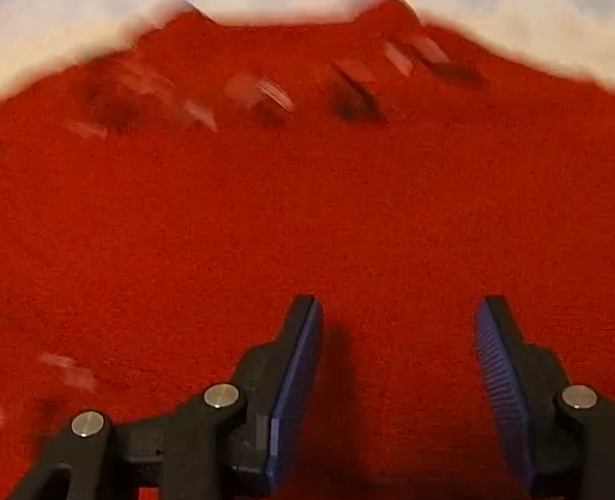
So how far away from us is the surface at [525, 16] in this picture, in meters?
0.19 meters.

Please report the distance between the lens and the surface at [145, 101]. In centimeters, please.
22 centimeters.

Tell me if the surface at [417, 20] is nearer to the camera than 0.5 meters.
Yes.

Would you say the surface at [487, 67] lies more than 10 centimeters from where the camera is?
Yes.

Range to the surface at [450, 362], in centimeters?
12 centimeters.

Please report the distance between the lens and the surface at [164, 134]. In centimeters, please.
20 centimeters.

